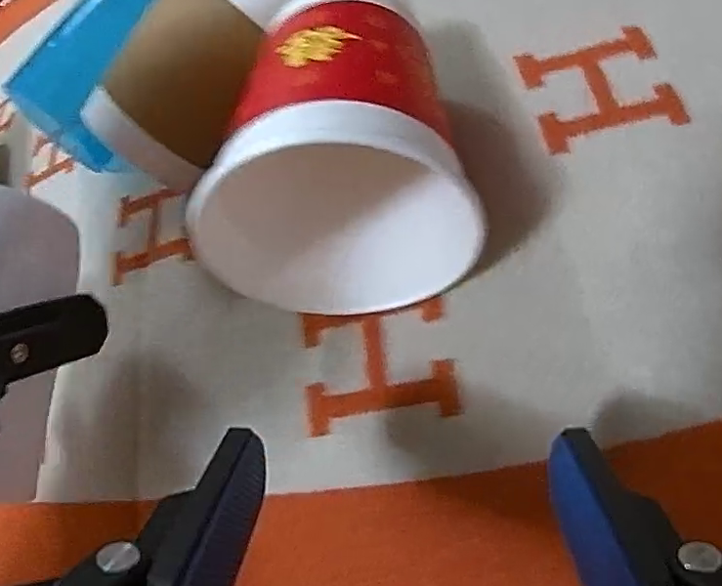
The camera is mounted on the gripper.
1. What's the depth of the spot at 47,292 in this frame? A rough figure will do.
Close to 16cm.
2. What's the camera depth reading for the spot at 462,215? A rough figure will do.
The camera is 14cm from the spot at 462,215.
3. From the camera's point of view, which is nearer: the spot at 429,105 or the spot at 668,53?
The spot at 429,105, by the look of it.
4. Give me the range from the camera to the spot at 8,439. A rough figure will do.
I'd say 15cm.
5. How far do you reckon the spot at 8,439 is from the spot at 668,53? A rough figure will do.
Somewhere around 24cm.
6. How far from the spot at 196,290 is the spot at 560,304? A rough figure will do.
Just about 12cm.
